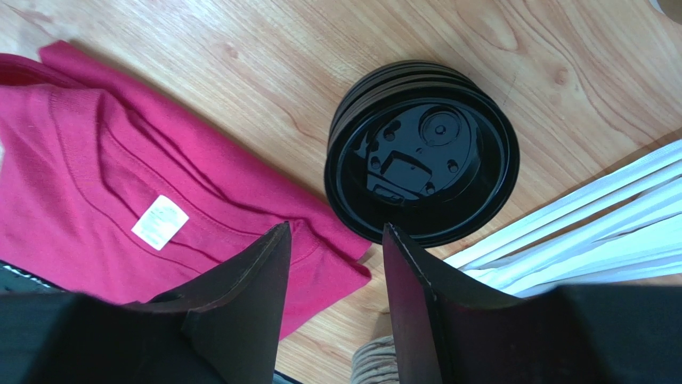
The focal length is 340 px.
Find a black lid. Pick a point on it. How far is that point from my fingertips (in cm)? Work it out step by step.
Where the fingertips would meet: pixel (335, 230), depth ≈ 14.9 cm
Black lid: pixel (422, 167), depth ≈ 17.4 cm
Forward = object depth - fingertip depth = 17.4 - 14.9 = 2.5 cm
Right of the fingertips ≈ 4.4 cm
Down from the fingertips ≈ -2.9 cm
Straight-line distance = √(forward² + right² + down²) = √(2.5² + 4.4² + (-2.9)²) = 5.8 cm
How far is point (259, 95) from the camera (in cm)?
20.7
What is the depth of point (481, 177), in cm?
17.1
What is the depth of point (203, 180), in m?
0.225
